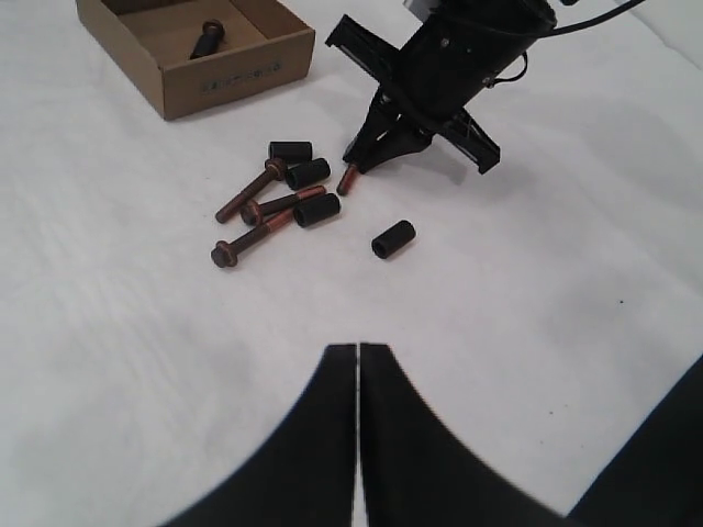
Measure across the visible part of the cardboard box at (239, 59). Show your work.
Real span ≈ 16.1 cm
Opposite edges: (114, 59), (311, 59)
Span in pixels = 311 - 114 = 197 px
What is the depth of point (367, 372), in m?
0.101
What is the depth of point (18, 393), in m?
0.294
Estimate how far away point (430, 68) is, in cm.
36.4
